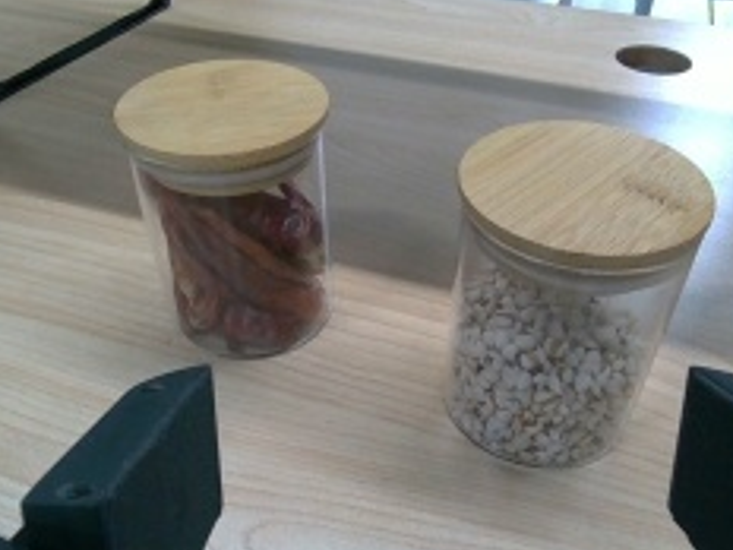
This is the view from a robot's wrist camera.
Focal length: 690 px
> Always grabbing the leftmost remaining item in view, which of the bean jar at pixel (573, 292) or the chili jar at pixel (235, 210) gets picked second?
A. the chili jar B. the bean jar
B.
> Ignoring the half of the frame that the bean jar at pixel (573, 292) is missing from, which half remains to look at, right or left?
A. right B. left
A.
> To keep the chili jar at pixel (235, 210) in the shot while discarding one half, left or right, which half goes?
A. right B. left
A.
